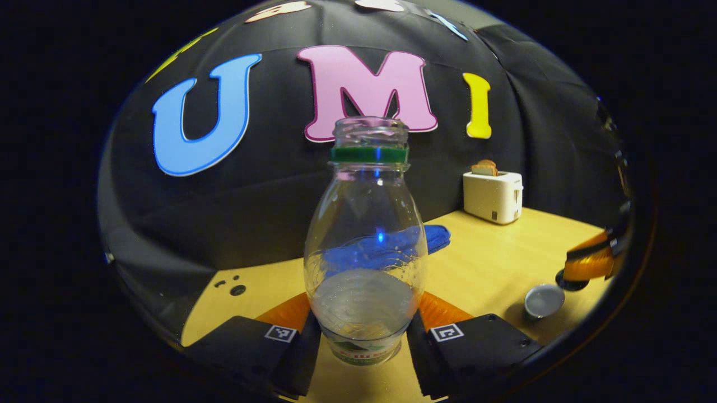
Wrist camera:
The z-distance from the camera to the spot at <269, 195> is 35.8 cm.
The estimated distance from the spot at <233, 307> to the spot at <359, 299> is 40.3 cm.
distance from the spot at <269, 195> to the spot at <250, 231> is roughly 12.3 cm
